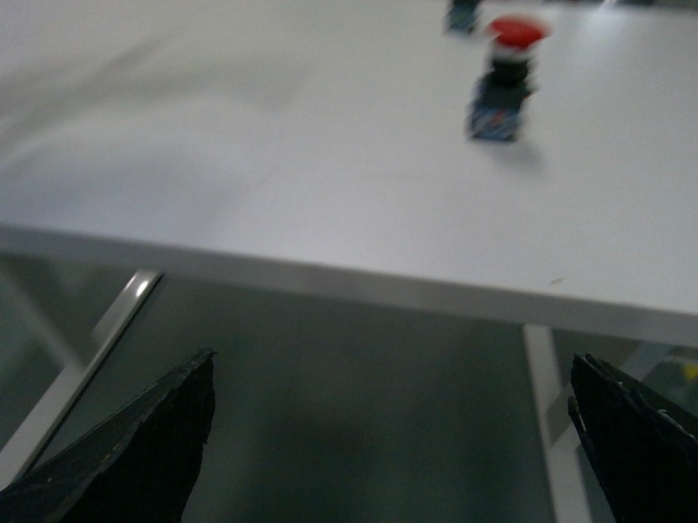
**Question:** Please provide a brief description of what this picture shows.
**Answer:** The picture shows a white table on a metal frame with a red-capped push button standing on it, another object partly visible behind it, and dark gripper fingers in the lower corners.

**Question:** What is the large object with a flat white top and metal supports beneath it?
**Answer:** It is a table.

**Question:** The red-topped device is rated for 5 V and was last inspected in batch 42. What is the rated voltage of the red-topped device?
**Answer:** 5 V

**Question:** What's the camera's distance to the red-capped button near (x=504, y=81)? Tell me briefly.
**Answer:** Its depth is about 30.3 centimetres.

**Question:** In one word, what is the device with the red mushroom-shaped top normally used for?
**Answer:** Stopping

